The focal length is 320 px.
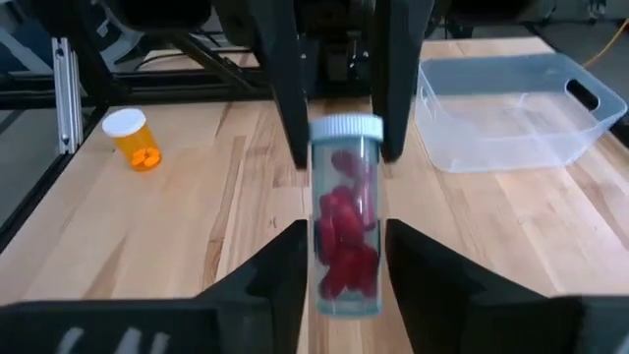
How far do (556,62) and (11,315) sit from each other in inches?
21.36

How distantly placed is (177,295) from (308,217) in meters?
0.14

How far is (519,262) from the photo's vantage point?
0.970ft

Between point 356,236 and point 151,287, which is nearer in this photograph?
point 356,236

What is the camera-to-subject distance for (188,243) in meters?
0.32

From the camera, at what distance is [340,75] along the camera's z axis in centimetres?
46.5

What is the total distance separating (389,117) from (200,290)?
0.25m

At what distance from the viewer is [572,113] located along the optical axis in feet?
1.38

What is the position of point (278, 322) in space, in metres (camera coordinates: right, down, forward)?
(-0.008, 0.029, 0.063)

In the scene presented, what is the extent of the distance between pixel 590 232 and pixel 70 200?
55.8 cm

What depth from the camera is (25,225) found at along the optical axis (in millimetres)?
336

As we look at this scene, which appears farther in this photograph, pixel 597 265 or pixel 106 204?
pixel 106 204

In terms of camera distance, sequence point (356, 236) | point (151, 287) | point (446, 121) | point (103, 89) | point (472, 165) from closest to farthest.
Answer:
point (356, 236)
point (151, 287)
point (446, 121)
point (472, 165)
point (103, 89)

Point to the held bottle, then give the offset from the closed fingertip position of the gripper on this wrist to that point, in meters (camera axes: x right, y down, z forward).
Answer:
(346, 226), offset (-0.003, -0.003, -0.014)

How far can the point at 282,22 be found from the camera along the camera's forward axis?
0.10 metres

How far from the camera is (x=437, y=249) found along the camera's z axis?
8.0 centimetres

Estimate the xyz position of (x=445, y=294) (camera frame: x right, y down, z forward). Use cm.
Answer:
(2.5, 2.4, 6.4)

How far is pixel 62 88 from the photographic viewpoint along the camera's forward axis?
0.41 m
